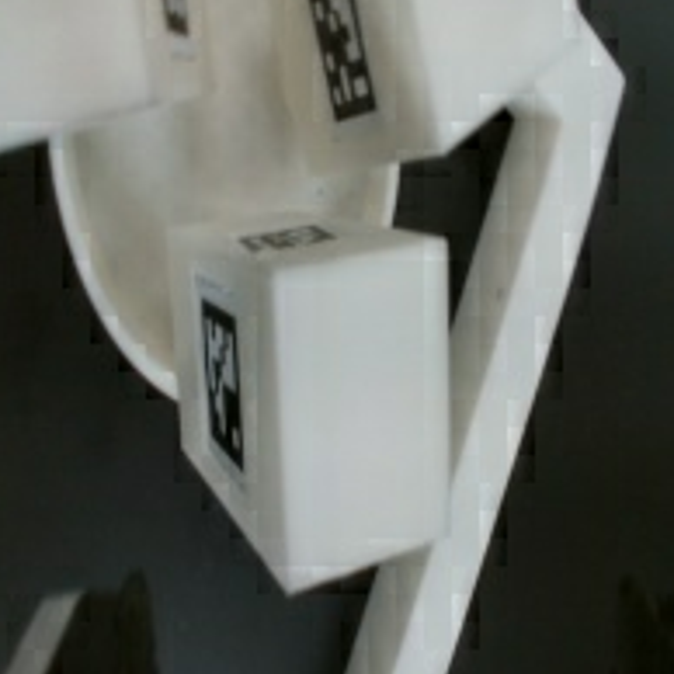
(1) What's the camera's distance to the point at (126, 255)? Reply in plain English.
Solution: About 16.5 centimeters.
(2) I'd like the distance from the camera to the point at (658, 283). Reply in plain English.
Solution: 24.2 centimeters.
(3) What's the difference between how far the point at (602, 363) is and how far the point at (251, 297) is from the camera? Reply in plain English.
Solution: Roughly 13.8 centimeters.
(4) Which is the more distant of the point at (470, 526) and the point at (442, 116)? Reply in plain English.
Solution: The farther one is the point at (470, 526).
